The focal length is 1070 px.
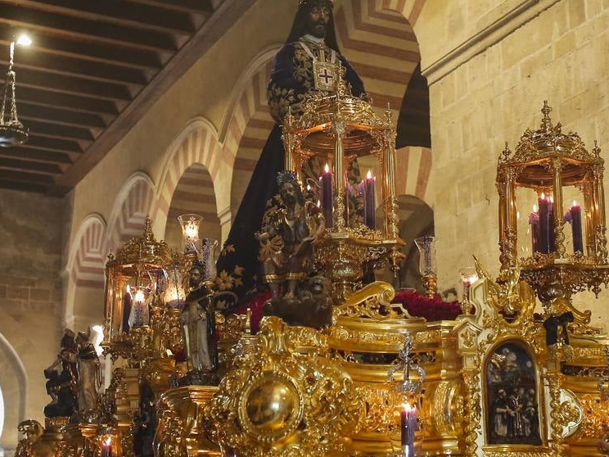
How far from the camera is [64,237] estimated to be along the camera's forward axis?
14.6 metres

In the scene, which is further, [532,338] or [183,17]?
[183,17]

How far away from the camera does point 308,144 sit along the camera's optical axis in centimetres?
417

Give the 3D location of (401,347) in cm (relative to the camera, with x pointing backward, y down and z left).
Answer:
(-330, 37, -30)

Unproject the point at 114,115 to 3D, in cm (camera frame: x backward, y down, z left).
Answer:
(-1242, -128, 215)

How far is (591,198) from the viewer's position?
13.2 feet

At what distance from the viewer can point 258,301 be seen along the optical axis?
4098 mm

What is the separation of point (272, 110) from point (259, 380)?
222cm

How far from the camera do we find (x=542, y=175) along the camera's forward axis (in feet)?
14.0

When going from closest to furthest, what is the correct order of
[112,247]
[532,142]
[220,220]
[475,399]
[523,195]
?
1. [475,399]
2. [532,142]
3. [523,195]
4. [220,220]
5. [112,247]

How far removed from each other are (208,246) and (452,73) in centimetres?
284

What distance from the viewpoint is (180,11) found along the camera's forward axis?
10.0m

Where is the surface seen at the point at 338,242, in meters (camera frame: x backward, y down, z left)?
(-3.56, 0.04, -0.11)

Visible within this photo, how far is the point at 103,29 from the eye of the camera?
10433 mm

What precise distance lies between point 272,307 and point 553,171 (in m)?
1.37

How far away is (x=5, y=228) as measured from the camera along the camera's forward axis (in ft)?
47.2

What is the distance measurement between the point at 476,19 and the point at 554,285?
2.96 meters

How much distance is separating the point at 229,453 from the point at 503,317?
911 mm

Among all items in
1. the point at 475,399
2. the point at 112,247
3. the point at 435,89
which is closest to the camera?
the point at 475,399

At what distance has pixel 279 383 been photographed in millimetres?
2939

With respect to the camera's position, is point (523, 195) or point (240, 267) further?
point (523, 195)

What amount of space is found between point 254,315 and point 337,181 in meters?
0.58
